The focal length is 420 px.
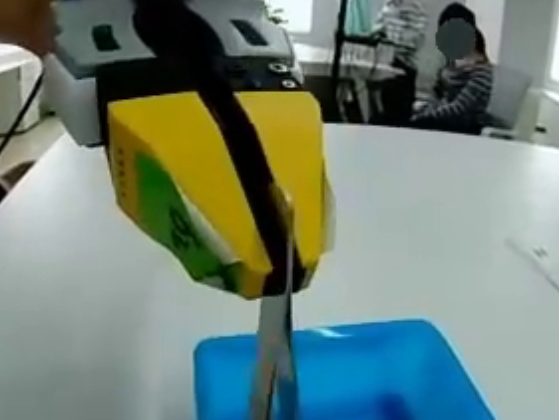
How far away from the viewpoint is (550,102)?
2815 mm

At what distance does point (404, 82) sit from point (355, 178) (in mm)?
1987

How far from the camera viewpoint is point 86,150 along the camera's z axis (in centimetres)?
61.1

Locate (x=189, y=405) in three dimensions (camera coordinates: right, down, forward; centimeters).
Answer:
(-4.9, 10.5, 20.7)

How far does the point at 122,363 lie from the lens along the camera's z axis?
0.229 metres

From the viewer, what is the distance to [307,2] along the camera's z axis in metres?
4.065

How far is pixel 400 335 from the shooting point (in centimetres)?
20.1

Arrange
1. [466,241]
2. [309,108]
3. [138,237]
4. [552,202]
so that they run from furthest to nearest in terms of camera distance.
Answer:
[552,202], [466,241], [138,237], [309,108]

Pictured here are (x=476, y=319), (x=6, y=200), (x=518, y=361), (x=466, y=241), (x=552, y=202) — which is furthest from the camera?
(x=552, y=202)

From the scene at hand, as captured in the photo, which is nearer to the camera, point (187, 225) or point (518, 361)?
point (187, 225)

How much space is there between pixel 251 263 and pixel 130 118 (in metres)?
0.039

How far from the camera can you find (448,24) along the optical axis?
6.033 ft

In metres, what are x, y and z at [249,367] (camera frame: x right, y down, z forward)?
(-0.014, 0.073, 0.187)

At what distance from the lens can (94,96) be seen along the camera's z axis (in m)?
0.097

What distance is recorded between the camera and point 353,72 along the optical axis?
2.157 meters

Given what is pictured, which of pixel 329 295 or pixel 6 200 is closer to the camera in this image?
pixel 329 295

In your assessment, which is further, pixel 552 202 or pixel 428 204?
pixel 552 202

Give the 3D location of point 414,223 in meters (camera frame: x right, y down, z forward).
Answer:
(0.142, 0.012, 0.428)

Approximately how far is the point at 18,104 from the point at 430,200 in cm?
404.6

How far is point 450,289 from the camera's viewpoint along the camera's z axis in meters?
0.321

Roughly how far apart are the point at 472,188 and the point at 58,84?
55.2cm

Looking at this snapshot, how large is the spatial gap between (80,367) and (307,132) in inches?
8.37
